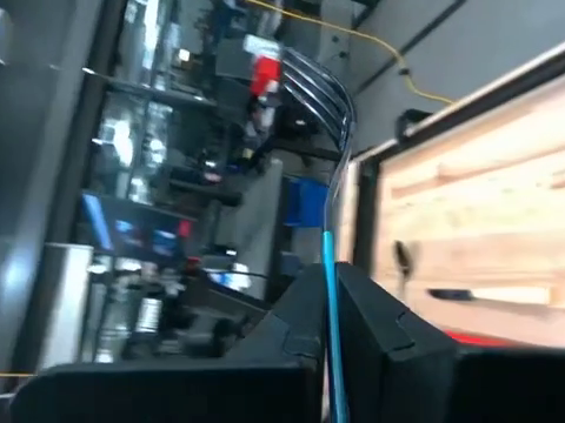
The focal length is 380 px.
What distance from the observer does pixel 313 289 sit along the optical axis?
0.277ft

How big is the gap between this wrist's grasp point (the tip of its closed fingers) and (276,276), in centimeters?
101.9

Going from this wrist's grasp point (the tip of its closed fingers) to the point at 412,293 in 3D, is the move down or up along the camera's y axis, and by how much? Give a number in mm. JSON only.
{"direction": "down", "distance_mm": 124}

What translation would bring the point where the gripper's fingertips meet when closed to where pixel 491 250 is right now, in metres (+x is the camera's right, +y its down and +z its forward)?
(0.272, 0.035, 0.402)

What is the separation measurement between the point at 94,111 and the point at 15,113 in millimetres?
608

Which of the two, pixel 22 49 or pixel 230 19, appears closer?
pixel 22 49

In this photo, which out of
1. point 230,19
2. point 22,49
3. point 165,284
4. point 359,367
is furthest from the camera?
point 230,19

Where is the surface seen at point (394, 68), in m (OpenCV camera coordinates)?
(0.789, -1.002, 2.647)

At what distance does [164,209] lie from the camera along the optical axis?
1092 mm

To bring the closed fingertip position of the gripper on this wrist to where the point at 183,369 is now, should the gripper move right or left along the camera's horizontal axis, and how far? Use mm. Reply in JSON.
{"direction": "left", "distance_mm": 21}

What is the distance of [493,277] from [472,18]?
195.9 centimetres

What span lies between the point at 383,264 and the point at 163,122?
3.482 meters

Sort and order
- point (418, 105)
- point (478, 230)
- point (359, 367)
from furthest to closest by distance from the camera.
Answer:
point (418, 105), point (478, 230), point (359, 367)

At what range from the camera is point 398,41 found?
267.7 centimetres

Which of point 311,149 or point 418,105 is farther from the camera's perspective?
point 311,149

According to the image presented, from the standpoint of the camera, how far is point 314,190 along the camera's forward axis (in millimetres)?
3396

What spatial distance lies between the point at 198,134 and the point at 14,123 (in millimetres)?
1554

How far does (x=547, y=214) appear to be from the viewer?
17.30 inches

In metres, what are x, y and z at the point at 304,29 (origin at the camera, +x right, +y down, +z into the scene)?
(0.211, -1.748, 3.643)

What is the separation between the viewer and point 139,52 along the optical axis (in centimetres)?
372.9

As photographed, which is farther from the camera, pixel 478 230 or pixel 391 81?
pixel 391 81

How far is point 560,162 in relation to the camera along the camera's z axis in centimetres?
43.6

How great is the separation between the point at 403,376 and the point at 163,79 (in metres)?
4.138

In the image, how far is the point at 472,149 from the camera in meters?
0.580

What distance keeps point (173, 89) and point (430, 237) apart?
3642 millimetres

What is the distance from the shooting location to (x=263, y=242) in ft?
3.913

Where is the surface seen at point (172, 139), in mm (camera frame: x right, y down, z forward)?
(-1097, -723, 3817)
